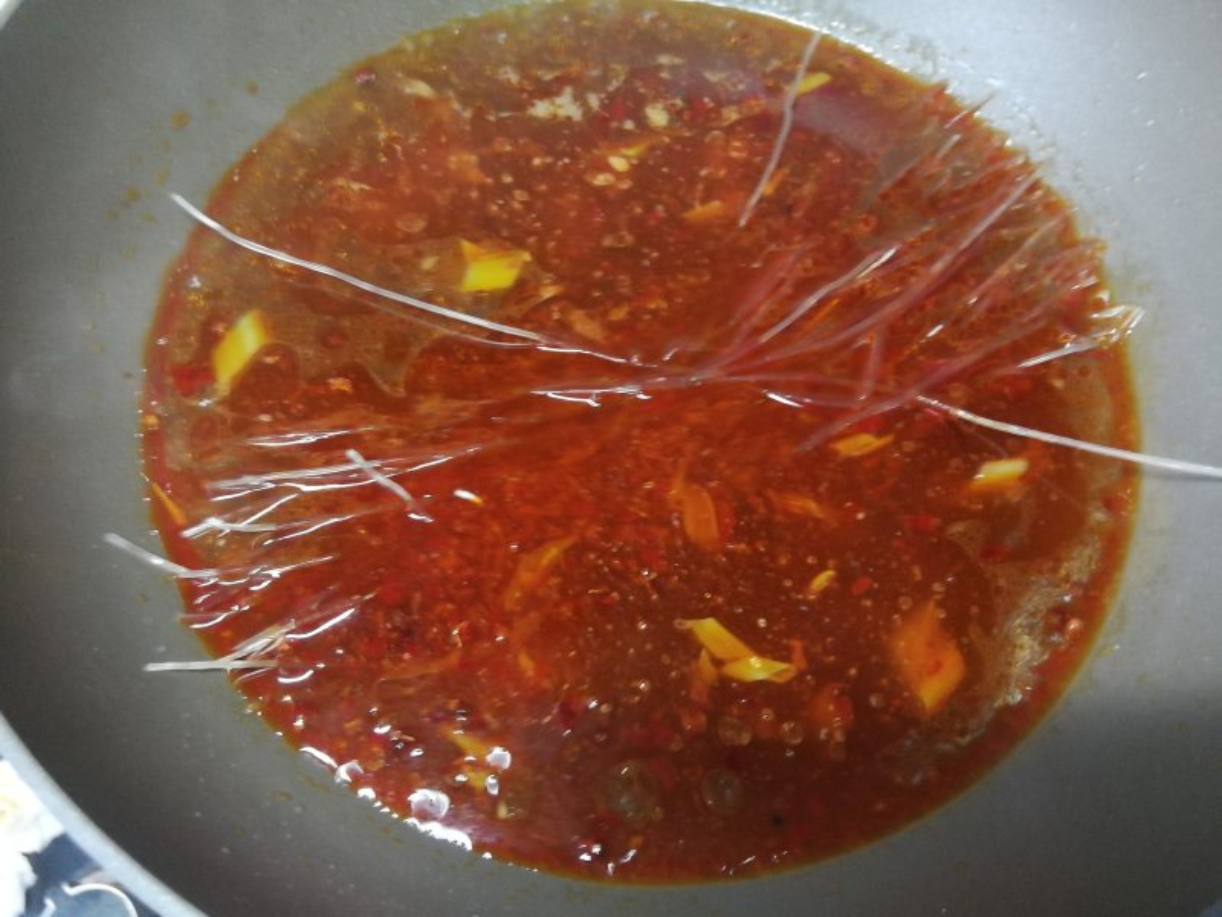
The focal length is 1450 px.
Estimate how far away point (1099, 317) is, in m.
0.346
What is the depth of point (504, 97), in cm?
35.6
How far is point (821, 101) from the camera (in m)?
0.364
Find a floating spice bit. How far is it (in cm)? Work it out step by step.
Location: (735, 654)
Edge pixels: (678, 622), (787, 680)
Size in the image = sqrt((787 - 678)^2 + (680 - 622)^2) = 123 px
Actual size: about 2.6 cm
Distance from the camera = focal length * actual size / size in the image = 1450 * 2.6 / 123 = 30.7 cm
